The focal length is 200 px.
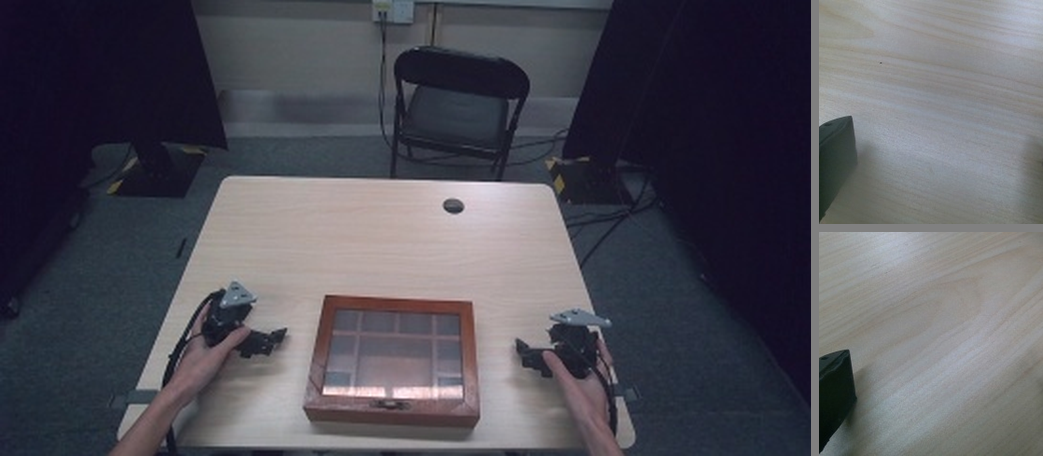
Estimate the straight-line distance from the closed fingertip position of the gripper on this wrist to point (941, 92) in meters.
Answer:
0.018

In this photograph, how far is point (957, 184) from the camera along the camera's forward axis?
0.094m

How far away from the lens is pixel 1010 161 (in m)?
0.098

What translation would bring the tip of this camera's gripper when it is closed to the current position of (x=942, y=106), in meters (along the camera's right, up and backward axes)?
(-0.003, 0.009, 0.000)

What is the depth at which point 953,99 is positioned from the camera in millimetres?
114

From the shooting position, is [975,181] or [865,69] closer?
[975,181]

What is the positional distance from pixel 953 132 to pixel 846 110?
0.196ft

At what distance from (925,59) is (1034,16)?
0.288ft

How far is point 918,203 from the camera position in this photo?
0.090 m

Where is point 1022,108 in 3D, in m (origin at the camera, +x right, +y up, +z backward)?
(0.051, 0.002, -0.111)

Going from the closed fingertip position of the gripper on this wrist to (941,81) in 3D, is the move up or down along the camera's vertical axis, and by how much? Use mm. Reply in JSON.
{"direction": "up", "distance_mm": 24}

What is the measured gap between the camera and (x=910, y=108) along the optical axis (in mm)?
112

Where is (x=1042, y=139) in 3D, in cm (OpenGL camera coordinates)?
(5.7, -1.4, -10.3)

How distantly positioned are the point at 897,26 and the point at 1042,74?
100 millimetres

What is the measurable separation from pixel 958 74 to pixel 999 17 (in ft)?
0.198

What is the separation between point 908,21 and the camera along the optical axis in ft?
0.469

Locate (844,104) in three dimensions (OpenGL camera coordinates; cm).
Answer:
(-4.8, 0.4, -11.4)

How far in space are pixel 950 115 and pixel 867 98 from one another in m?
0.048

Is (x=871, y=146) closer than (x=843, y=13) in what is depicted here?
Yes

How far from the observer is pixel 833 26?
142mm

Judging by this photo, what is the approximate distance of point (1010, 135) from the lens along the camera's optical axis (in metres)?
0.104

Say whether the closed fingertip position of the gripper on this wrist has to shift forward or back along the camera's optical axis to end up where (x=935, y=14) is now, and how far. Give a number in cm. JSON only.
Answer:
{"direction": "forward", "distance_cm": 3.4}

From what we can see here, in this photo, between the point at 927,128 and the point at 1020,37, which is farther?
the point at 1020,37

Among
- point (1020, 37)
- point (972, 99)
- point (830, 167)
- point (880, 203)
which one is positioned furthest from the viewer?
point (1020, 37)

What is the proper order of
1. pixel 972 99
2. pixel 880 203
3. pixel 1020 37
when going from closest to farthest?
pixel 880 203
pixel 972 99
pixel 1020 37

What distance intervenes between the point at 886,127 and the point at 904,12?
3.56 inches

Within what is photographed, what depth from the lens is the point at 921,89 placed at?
4.63 inches
